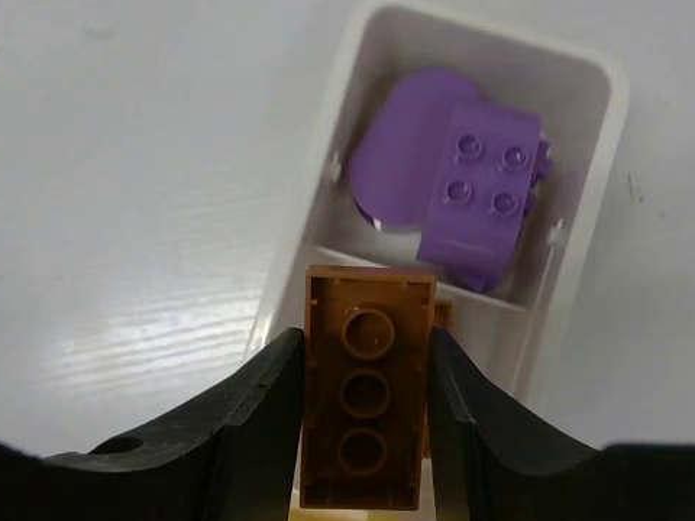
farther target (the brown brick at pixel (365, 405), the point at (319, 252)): The point at (319, 252)
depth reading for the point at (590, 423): 23.7 cm
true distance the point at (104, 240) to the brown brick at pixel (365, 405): 17.2 cm
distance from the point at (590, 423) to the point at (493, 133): 13.4 cm
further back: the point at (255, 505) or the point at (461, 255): The point at (461, 255)
